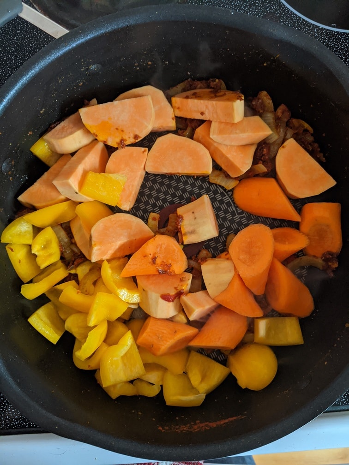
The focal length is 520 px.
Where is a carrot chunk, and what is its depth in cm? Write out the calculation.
Position in the image: (253, 255)
Edge pixels: (253, 225), (254, 293)
Size in the image = √((254 - 253)² + (293 - 225)²) = 68 px
Physical size ≈ 5.5 cm
Depth = focal length · physical size / size in the image = 520 · 5.5 / 68 = 42.1 cm
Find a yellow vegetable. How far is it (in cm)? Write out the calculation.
Position in the image: (253, 366)
Edge pixels: (228, 355), (275, 374)
Size in the image = √((275 - 228)² + (374 - 355)²) = 51 px
Physical size ≈ 4.0 cm
Depth = focal length · physical size / size in the image = 520 · 4.0 / 51 = 40.8 cm
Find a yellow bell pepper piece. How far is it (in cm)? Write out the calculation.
Position in the image: (121, 362)
Edge pixels: (106, 387), (134, 339)
Size in the image = √((134 - 106)² + (387 - 339)²) = 56 px
Physical size ≈ 4.3 cm
Depth = focal length · physical size / size in the image = 520 · 4.3 / 56 = 39.9 cm
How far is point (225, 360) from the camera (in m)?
0.426
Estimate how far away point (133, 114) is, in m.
0.427
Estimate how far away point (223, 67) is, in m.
0.424
